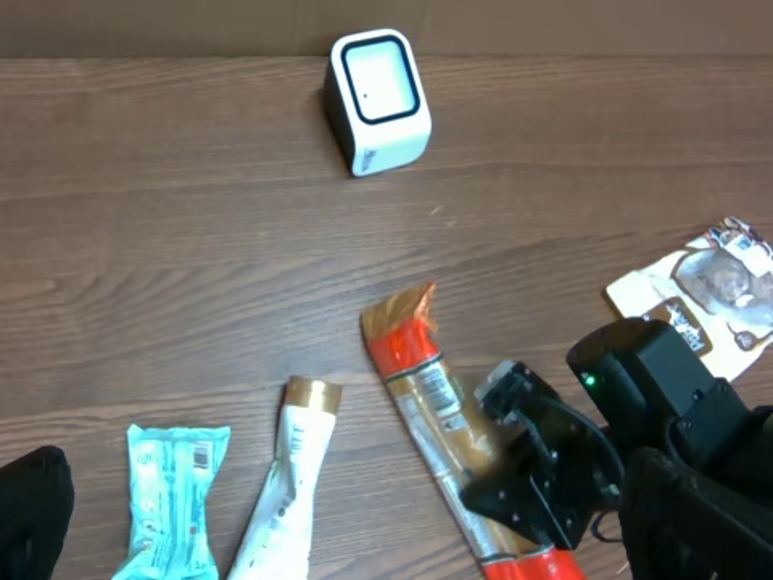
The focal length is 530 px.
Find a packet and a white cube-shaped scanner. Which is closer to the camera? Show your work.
Packet: pixel (719, 289), depth: about 59.0 cm
White cube-shaped scanner: pixel (376, 105), depth: about 53.0 cm
Comparison: 53.0 < 59.0
Closer: white cube-shaped scanner
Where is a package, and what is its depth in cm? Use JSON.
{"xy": [176, 456], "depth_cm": 43.9}
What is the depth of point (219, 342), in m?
0.500
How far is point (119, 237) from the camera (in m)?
0.515
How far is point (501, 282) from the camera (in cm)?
57.2
